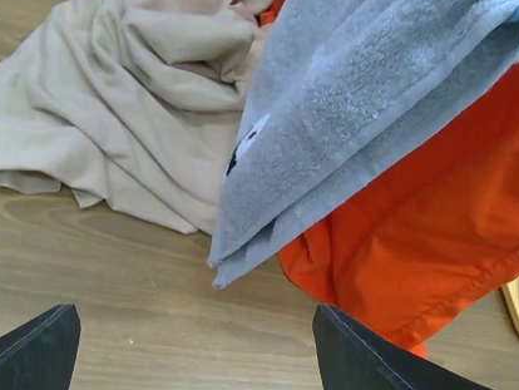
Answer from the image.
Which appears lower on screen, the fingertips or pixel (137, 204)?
The fingertips.
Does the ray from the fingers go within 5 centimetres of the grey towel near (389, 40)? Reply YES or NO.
NO.
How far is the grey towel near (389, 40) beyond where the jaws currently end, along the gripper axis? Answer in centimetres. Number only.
8.5
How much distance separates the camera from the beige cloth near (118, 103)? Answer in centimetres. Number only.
41.1
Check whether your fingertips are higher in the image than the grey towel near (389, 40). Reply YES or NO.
NO.
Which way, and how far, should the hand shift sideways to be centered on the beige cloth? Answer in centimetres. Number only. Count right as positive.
-7.5
